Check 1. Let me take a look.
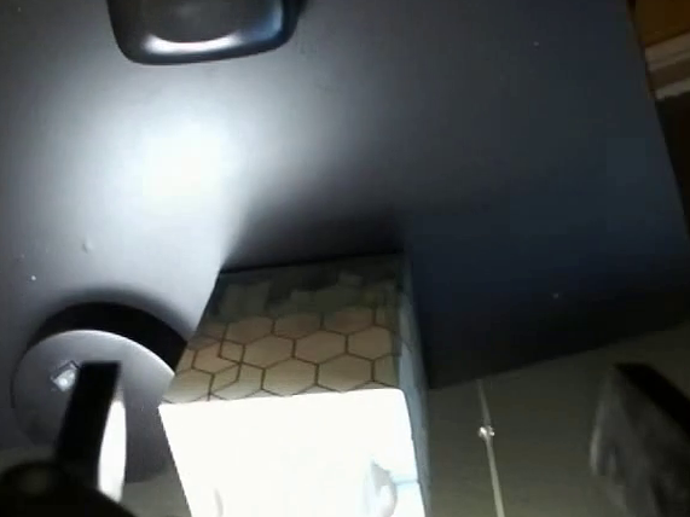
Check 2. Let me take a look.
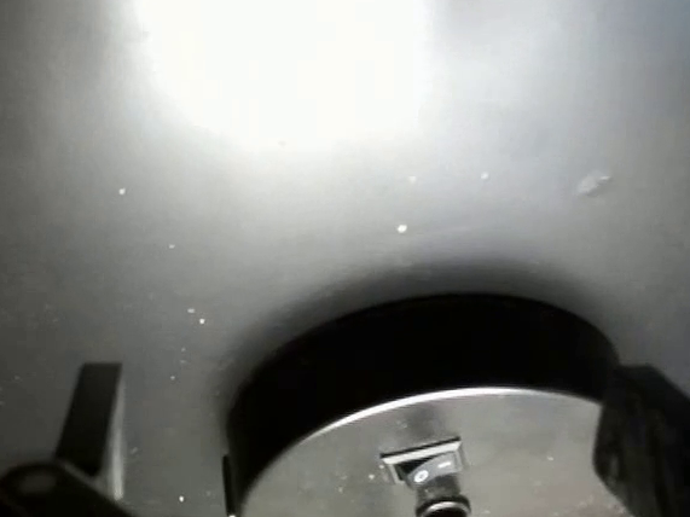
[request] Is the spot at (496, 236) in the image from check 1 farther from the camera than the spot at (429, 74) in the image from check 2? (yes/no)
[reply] Yes
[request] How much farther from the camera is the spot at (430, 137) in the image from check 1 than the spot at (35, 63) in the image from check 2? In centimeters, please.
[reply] 29.8 centimeters
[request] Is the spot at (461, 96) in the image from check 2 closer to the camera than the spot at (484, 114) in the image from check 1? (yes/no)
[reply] Yes
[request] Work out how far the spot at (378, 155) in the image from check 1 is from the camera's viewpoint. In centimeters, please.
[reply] 47.3 centimeters
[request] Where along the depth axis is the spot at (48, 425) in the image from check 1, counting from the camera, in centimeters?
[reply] 52.6 centimeters
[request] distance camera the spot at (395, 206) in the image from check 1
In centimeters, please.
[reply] 48.6 centimeters
